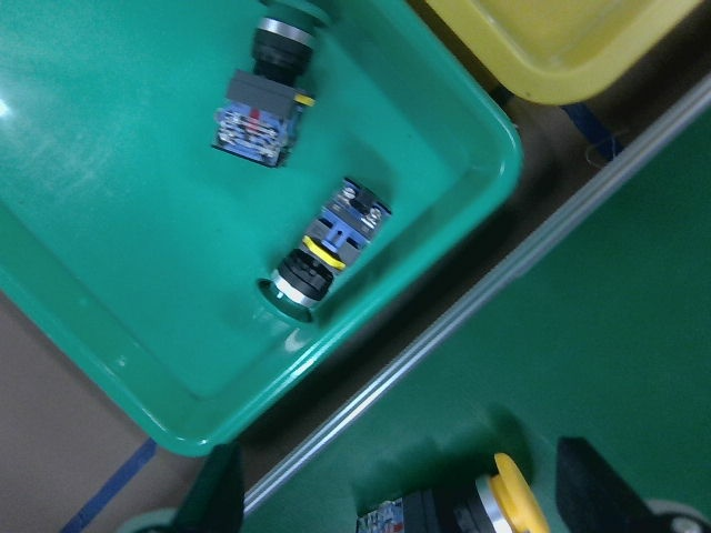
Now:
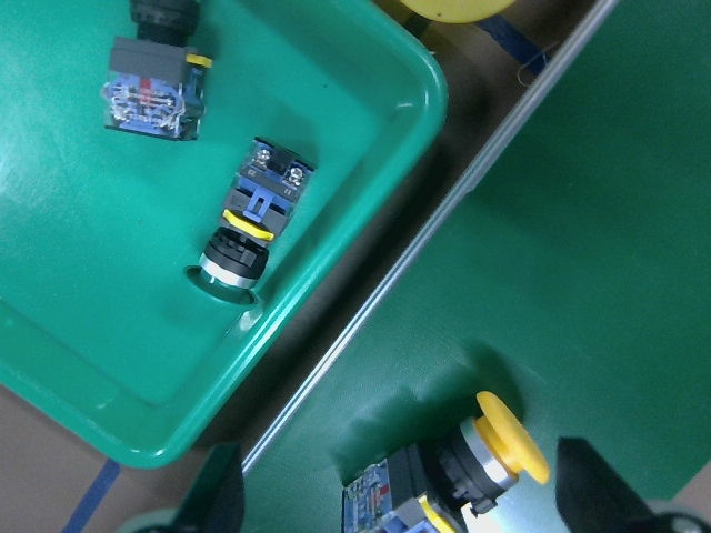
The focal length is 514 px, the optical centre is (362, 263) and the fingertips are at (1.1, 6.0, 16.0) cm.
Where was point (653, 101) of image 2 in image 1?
out of view
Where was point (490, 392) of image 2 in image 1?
[507, 455]
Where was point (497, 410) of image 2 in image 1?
[511, 472]
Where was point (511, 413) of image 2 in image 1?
[522, 477]
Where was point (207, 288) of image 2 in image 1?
[274, 301]
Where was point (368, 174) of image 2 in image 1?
[436, 223]
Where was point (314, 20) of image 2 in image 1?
[410, 77]
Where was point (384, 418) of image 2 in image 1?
[405, 461]
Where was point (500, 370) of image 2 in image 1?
[517, 435]
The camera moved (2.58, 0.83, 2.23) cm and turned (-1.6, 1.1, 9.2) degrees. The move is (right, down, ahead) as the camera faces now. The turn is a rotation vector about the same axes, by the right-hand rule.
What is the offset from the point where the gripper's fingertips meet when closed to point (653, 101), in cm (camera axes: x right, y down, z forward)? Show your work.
Match in image 1: out of view, so can't triangulate
Estimated depth ≈ 18.6 cm
Right of the camera = (x − centre x) × depth / focal length = (653 − 362) × 18.6 / 514 = 10.5 cm
Down from the camera = (y − centre y) × depth / focal length = (101 − 263) × 18.6 / 514 = -5.9 cm
From the fingertips = (right, down, depth) − fingertips = (10.5, -5.9, 18.6) − (1.1, 6.0, 16.0) = (9.4, -11.9, 2.6) cm
Would closing now pinch that exact spot? no
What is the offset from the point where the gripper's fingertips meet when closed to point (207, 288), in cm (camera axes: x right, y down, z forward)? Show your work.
Match in image 1: (274, 301)
Lens distortion: small
Without the rotation = (274, 301) rotated by (1.6, -1.1, -9.2) degrees = (270, 301)
Parallax in x = 270 − 207 = 63 px
Pixels from centre = 270 − 362 = -92 px
Depth = (focal length × move right − pixels from centre × move ahead) / parallax = (514 × 2.58 − (-92) × 2.23) / 63 = (1326.12 − (-205.16)) / 63 = 1531.28 / 63 = 24.3 cm
Right of the camera = (x − centre x) × depth / focal length = (207 − 362) × 24.3 / 514 = -7.3 cm
Down from the camera = (y − centre y) × depth / focal length = (288 − 263) × 24.3 / 514 = 1.2 cm
From the fingertips = (right, down, depth) − fingertips = (-7.3, 1.2, 24.3) − (1.1, 6.0, 16.0) = (-8.4, -4.8, 8.3) cm
Would closing now pinch that exact spot? no
